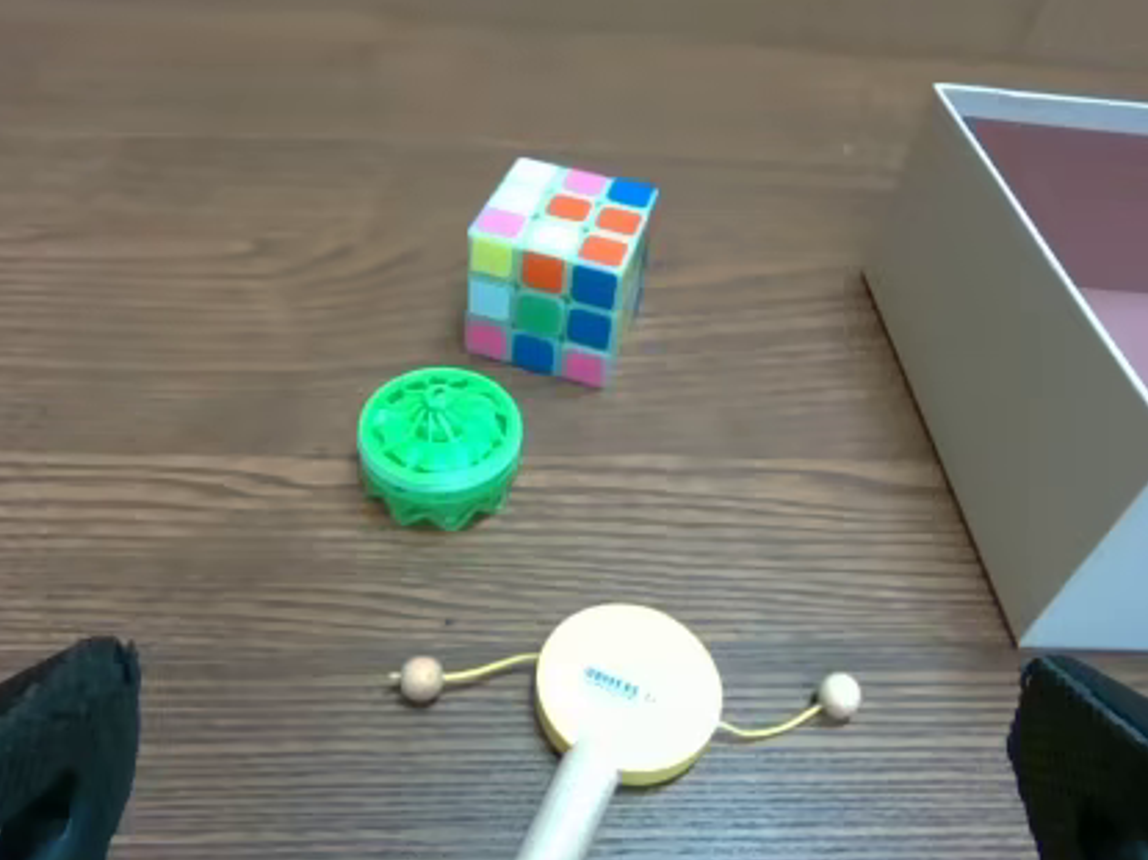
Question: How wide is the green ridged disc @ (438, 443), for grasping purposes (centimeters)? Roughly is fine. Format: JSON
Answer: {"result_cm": 5}

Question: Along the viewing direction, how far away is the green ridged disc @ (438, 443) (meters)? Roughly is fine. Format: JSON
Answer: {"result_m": 0.28}

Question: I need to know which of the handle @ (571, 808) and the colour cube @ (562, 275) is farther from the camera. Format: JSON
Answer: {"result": "colour cube"}

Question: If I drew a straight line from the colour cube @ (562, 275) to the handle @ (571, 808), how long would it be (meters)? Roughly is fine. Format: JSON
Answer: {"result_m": 0.17}

